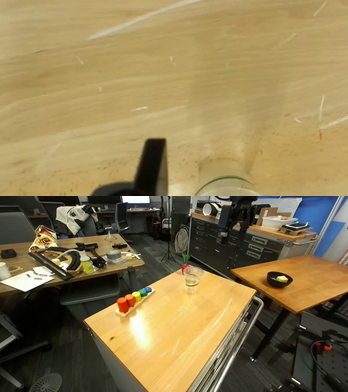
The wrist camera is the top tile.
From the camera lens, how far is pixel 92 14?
422 mm

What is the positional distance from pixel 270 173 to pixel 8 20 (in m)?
0.31

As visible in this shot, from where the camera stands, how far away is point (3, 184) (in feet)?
1.58

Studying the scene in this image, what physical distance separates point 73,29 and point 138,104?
0.315ft

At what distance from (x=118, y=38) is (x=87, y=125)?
100mm

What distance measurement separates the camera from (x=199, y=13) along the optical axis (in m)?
0.41

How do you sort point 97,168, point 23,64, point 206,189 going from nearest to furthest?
point 206,189, point 23,64, point 97,168

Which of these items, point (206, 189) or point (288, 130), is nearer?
point (206, 189)

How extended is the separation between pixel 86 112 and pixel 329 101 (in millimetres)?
256

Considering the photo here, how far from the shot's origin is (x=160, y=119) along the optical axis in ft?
1.48

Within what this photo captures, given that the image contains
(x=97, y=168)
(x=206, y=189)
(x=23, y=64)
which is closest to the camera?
(x=206, y=189)

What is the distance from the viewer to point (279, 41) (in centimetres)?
41.9

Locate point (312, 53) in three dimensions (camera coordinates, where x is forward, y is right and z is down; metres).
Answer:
(0.421, 0.140, -0.045)

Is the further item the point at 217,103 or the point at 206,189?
the point at 217,103

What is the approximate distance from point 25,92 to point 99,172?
0.11 m

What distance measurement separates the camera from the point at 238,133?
453mm

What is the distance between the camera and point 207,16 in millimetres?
416

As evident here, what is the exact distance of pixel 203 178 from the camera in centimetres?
45.1

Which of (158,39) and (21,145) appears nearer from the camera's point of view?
(158,39)

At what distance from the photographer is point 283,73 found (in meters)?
0.43

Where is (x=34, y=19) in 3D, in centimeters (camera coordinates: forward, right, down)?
(42.6, -13.1, -7.4)

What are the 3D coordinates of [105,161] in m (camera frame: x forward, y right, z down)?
(0.468, -0.074, 0.070)
